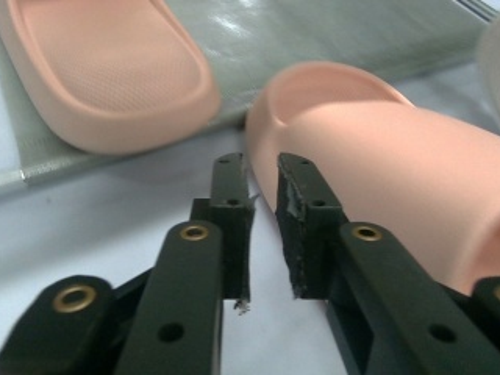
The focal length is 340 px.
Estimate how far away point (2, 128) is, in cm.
17.2
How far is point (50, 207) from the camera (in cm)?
15.3
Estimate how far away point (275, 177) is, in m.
0.156
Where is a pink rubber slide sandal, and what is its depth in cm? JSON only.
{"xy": [108, 60], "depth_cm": 15.8}
